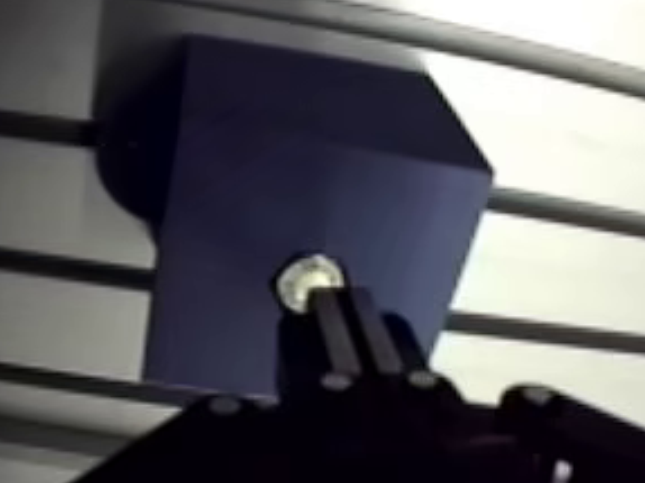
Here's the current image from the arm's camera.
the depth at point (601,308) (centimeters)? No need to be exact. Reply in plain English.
Estimated at 32 cm.

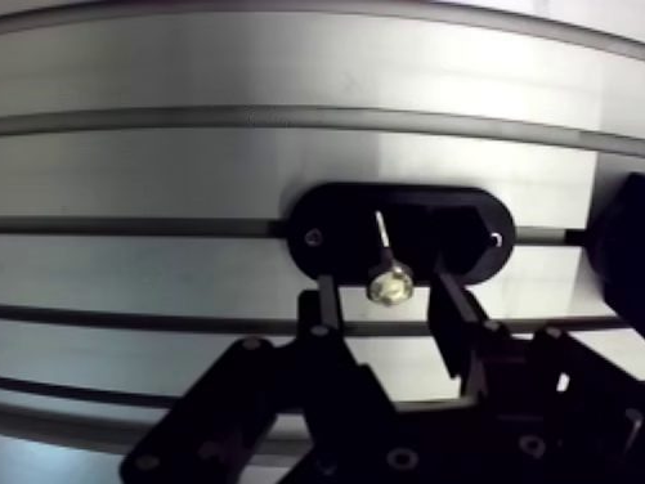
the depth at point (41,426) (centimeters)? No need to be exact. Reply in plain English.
Estimated at 25 cm.

